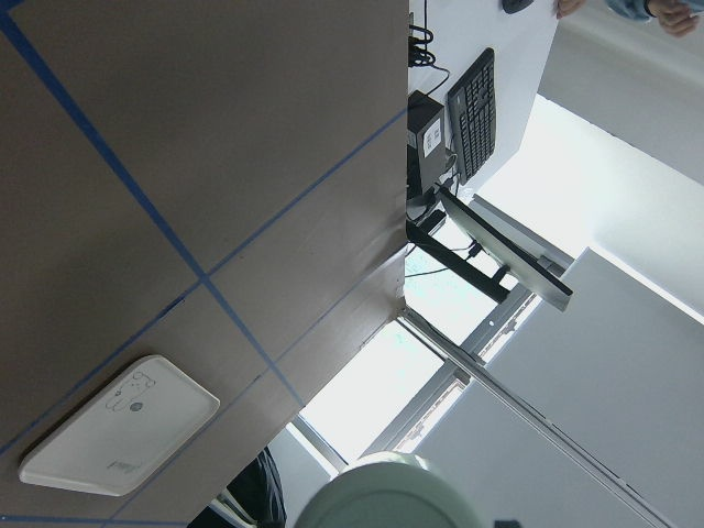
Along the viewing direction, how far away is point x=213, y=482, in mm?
around 1194 mm
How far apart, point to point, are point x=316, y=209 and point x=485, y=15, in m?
around 0.548 m
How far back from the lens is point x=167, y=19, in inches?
around 16.3 in
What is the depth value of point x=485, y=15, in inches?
around 38.8 in
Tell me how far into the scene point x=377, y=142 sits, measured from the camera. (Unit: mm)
around 783 mm
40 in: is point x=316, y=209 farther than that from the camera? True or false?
false
